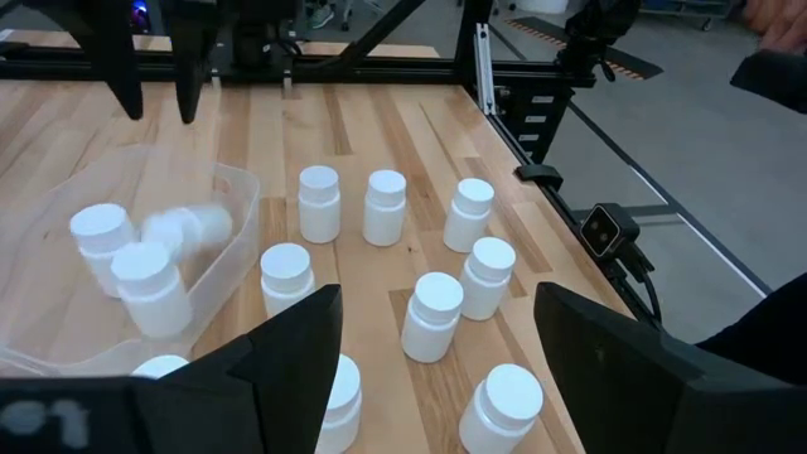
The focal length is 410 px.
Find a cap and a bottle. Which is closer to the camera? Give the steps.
Cap: pixel (438, 289), depth ≈ 29.9 cm
Bottle: pixel (506, 404), depth ≈ 24.1 cm
Comparison: 24.1 < 29.9
Answer: bottle
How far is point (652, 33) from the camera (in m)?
4.533
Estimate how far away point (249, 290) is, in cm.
36.2
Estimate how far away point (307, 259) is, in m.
0.305
